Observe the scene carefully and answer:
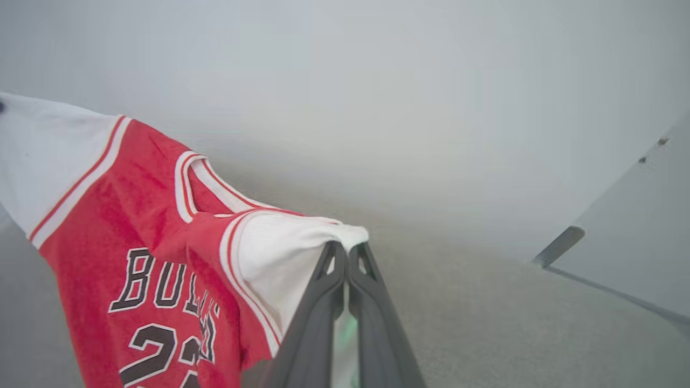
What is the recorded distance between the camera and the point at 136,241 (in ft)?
0.894

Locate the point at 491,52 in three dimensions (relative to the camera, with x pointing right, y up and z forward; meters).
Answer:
(0.184, 0.180, 0.333)

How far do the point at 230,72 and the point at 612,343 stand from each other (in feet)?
2.357

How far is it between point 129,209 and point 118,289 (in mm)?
84

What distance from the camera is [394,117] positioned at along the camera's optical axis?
45.3 cm

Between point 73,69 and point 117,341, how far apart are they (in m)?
0.823

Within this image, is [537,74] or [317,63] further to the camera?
[317,63]

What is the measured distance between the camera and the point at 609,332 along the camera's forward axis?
32.3cm

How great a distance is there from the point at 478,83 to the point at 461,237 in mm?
356

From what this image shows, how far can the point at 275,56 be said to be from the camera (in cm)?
44.8

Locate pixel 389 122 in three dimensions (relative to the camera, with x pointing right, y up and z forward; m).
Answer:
(0.076, 0.124, 0.463)

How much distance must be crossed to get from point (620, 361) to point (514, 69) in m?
0.378

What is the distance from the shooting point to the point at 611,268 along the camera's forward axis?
0.461 m

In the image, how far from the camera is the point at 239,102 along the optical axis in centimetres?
55.7

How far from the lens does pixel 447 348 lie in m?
0.301

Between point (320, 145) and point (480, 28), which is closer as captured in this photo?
point (480, 28)

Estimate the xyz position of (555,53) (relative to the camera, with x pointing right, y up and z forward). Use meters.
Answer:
(0.249, 0.168, 0.307)

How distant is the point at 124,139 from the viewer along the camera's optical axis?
279 mm

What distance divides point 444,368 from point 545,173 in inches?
13.25

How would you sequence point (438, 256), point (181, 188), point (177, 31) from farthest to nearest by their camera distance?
point (177, 31)
point (438, 256)
point (181, 188)

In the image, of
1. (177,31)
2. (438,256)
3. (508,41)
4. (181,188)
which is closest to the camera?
(181,188)

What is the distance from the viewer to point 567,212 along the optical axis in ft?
1.486

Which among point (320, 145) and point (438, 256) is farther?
point (320, 145)
